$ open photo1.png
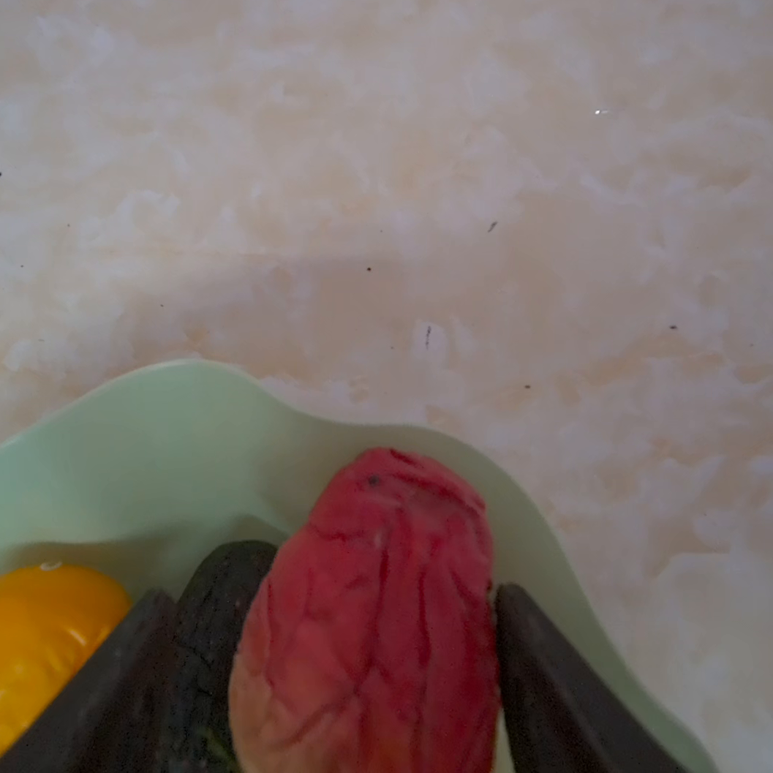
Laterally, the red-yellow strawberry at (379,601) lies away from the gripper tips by 1cm to the right.
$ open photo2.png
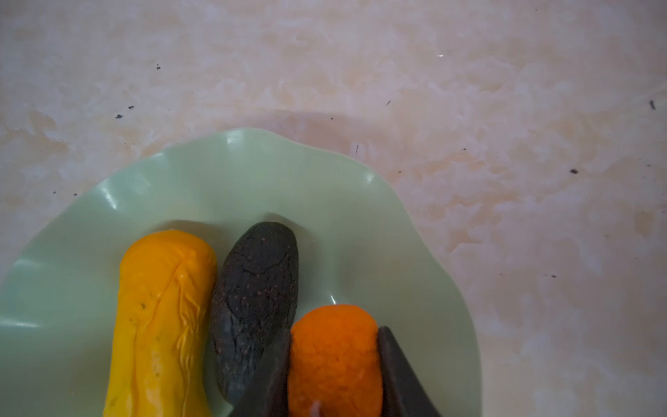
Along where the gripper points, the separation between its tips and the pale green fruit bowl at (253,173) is 6cm.
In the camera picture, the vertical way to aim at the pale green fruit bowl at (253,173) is up.
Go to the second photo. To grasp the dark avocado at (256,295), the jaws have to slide left.
